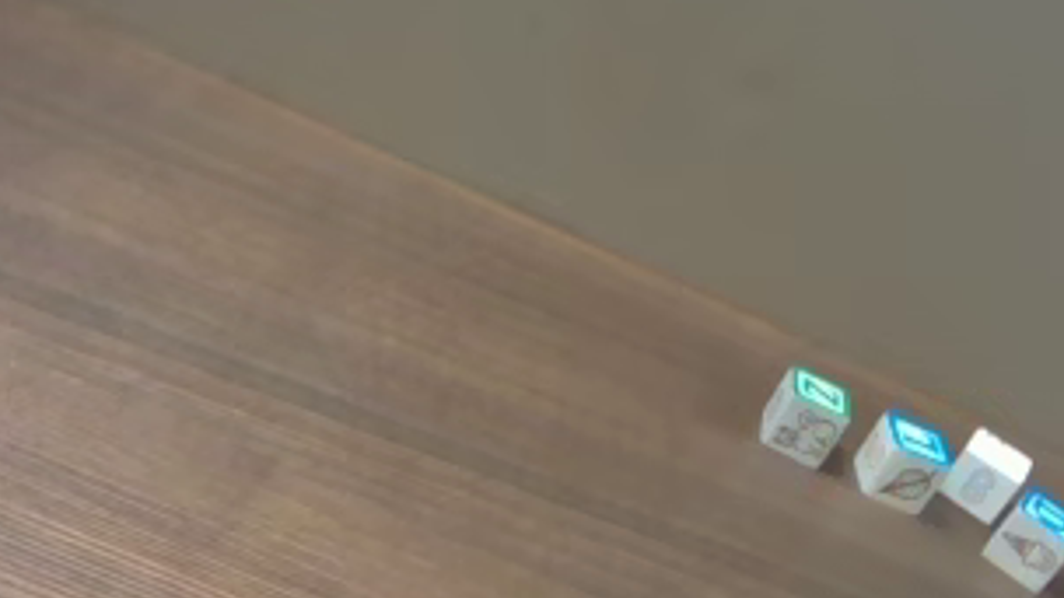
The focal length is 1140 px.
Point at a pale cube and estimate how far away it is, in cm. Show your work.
Position in the image: (901, 463)
Edge pixels: (879, 501), (922, 425)
Apparent size = √((922 − 879)² + (501 − 425)²) = 87 px
Real size ≈ 4.1 cm
Depth = focal length × real size / apparent size = 1140 × 4.1 / 87 = 53.7 cm
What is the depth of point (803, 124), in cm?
59.4
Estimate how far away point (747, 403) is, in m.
0.549
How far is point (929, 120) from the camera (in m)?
0.586
